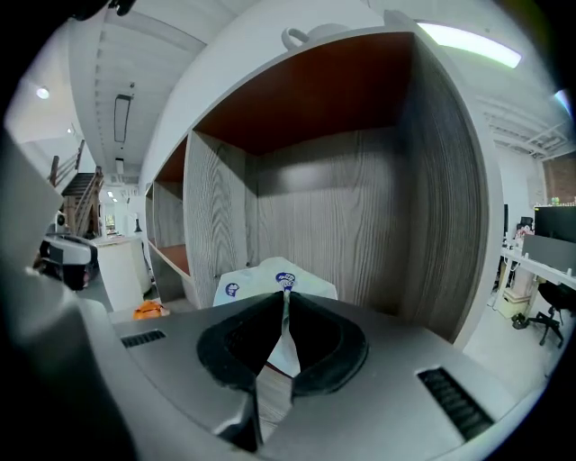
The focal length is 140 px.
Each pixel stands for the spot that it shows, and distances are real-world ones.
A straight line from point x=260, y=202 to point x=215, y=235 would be 105 mm long.
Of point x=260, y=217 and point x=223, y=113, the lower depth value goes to point x=223, y=113.
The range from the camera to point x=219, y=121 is 132 mm.
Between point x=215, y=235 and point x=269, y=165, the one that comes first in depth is point x=215, y=235.
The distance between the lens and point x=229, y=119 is 131 mm.
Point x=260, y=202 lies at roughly 250 mm from the camera.
